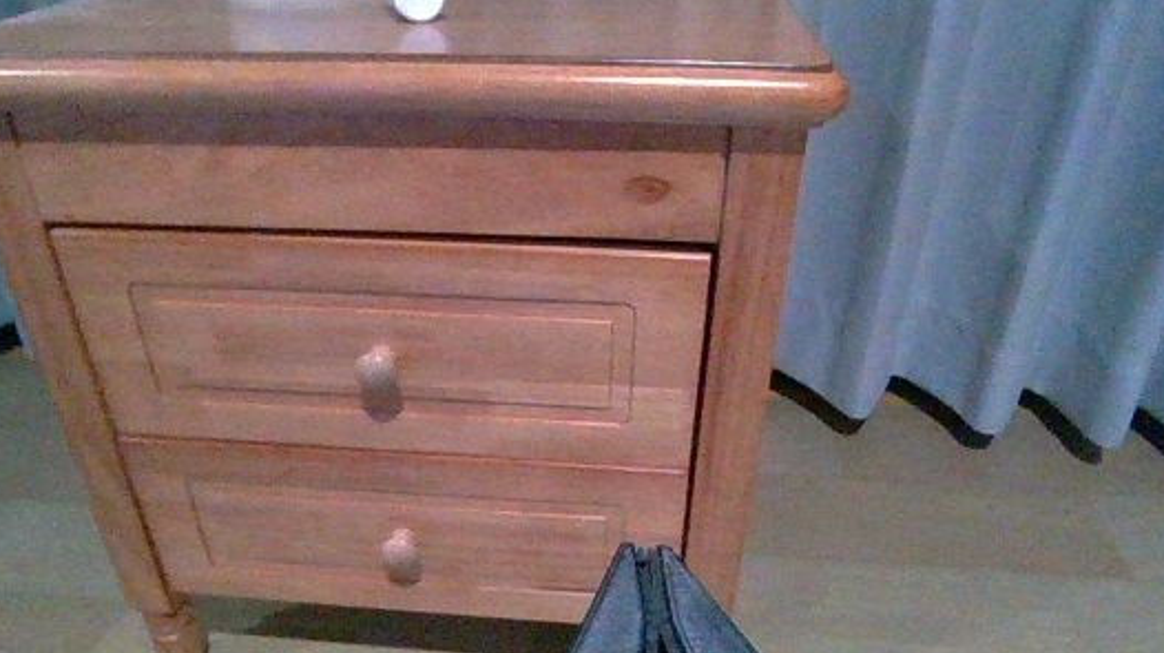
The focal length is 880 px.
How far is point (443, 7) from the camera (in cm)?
53.7
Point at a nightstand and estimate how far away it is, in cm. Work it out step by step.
Location: (401, 308)
Endpoints: (35, 342), (789, 241)
Apparent size = √((789 - 35)² + (342 - 241)²) = 761 px
Actual size ≈ 44.1 cm
Distance = focal length · actual size / apparent size = 880 · 44.1 / 761 = 51.0 cm
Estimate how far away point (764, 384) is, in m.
0.512
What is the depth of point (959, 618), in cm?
78.9
